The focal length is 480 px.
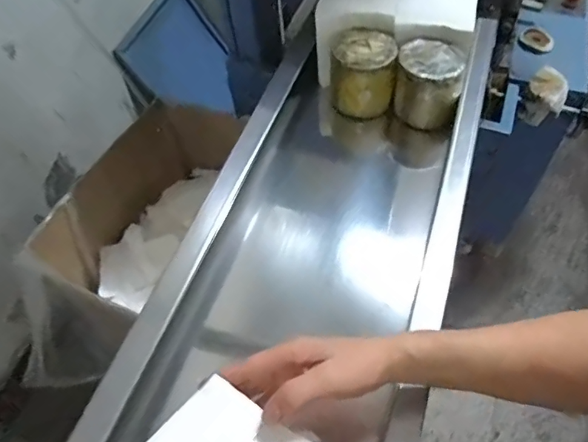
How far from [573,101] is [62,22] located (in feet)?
4.07

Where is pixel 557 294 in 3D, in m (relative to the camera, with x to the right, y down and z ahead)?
(0.974, 0.272, 1.669)

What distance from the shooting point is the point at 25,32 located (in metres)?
1.21

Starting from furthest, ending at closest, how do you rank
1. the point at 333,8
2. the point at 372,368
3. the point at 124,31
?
the point at 124,31, the point at 333,8, the point at 372,368

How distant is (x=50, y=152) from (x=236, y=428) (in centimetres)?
118.2

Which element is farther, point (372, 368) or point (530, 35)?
point (530, 35)

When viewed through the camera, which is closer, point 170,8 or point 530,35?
point 530,35

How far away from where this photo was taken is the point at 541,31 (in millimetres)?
1054

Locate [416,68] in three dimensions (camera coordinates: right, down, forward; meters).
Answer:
(0.169, -0.210, 0.649)

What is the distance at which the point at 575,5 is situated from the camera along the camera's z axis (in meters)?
1.09

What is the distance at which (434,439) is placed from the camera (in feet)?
4.28

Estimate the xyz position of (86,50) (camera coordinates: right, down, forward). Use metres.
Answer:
(-0.557, -0.462, 1.357)

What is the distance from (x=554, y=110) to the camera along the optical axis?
968mm

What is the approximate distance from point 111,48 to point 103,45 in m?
0.03

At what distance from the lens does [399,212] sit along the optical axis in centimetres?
135.0

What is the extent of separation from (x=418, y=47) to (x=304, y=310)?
112.8cm

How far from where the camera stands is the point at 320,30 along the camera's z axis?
716mm

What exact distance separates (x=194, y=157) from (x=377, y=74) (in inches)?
22.50

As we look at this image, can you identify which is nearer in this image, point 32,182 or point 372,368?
point 372,368

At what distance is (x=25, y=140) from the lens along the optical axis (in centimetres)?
127.9

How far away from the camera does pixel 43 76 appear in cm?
126.5

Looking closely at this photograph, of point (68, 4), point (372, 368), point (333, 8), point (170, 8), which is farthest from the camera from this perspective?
point (170, 8)

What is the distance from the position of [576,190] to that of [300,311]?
3.408ft
